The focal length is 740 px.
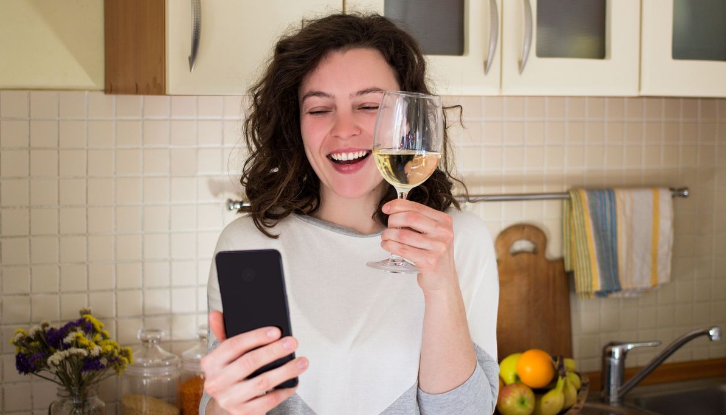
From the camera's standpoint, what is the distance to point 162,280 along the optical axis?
1750 mm

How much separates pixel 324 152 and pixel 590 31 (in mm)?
816

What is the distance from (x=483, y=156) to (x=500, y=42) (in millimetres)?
482

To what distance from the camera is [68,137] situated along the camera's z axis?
1.66 m

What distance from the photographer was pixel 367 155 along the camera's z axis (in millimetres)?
1123

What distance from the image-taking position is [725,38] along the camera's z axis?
1.79 meters

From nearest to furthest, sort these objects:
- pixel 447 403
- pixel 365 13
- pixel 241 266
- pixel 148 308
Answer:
pixel 241 266, pixel 447 403, pixel 365 13, pixel 148 308

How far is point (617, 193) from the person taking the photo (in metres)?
2.04

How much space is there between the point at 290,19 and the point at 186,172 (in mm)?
509

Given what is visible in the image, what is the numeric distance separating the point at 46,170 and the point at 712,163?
1832 mm

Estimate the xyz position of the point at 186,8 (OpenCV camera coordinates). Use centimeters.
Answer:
(-33, -37, 137)

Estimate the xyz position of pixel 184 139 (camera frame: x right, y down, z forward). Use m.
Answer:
(-0.42, -0.16, 1.74)

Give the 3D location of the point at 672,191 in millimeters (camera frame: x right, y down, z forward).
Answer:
(887, -44, 2117)

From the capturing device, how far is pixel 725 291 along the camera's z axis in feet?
7.37

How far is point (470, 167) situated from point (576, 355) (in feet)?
2.05

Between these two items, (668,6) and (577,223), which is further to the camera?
(577,223)

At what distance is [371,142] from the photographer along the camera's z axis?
112cm

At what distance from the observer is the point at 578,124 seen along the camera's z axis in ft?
6.75

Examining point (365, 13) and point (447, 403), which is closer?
point (447, 403)

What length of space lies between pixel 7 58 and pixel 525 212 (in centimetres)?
133

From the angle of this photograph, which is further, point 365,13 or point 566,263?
point 566,263

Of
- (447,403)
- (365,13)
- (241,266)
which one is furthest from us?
(365,13)

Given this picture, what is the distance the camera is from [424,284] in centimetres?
102
